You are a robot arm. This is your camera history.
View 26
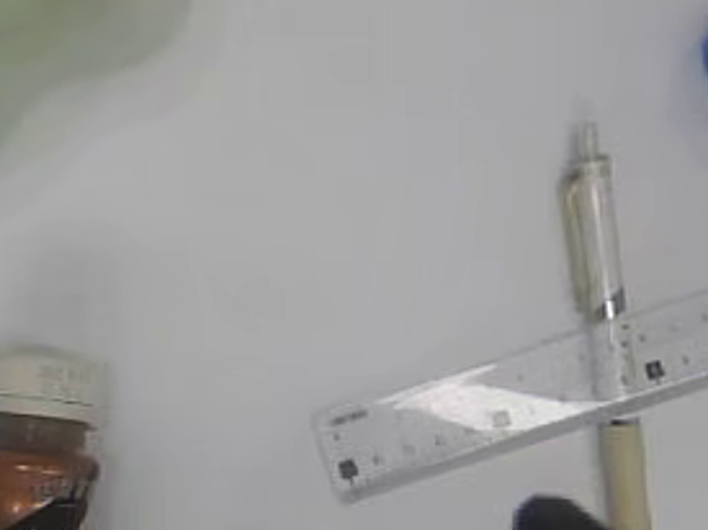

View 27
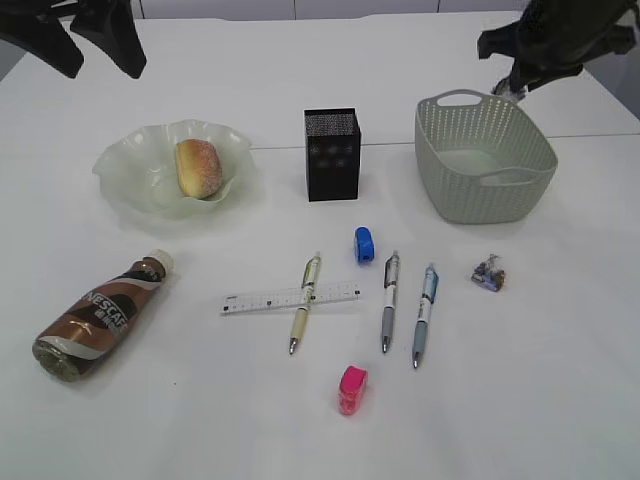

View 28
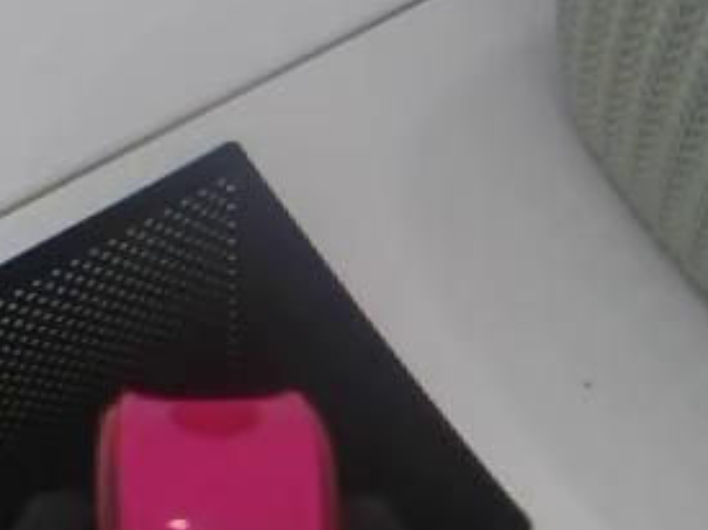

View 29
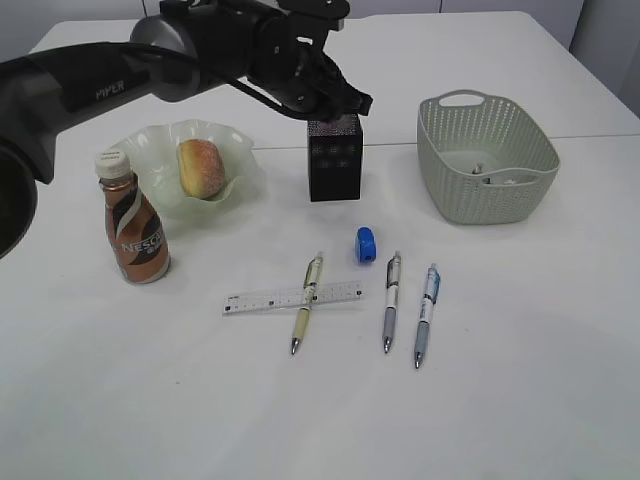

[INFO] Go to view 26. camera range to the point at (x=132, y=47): 0.355 m
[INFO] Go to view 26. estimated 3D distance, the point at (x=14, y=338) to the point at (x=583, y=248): 0.181 m
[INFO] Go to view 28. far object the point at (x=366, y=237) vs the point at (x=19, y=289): the point at (x=366, y=237)
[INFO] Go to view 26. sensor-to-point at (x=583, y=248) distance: 0.414 m
